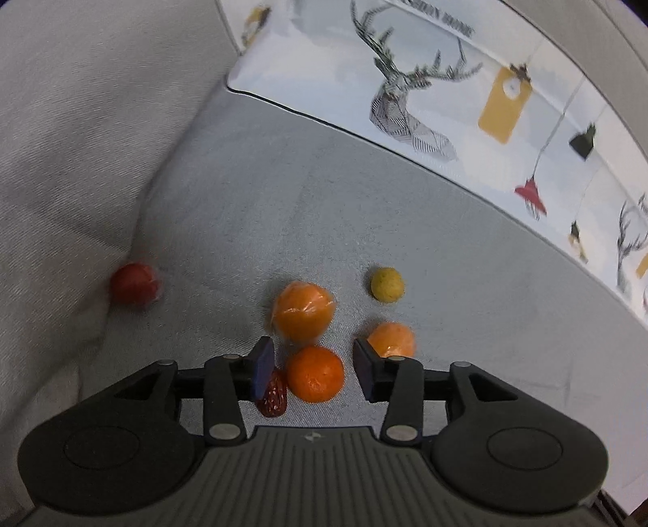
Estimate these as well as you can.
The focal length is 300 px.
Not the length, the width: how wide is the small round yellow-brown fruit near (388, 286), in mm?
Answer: approx. 27 mm
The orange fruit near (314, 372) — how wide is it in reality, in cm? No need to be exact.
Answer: approx. 4 cm
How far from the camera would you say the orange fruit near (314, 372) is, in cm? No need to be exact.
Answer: approx. 18 cm
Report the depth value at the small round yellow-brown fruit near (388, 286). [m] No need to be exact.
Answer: approx. 0.23 m
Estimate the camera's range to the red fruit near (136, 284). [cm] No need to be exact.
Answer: approx. 17 cm
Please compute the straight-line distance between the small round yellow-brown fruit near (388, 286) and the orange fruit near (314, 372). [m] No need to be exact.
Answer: approx. 0.09 m
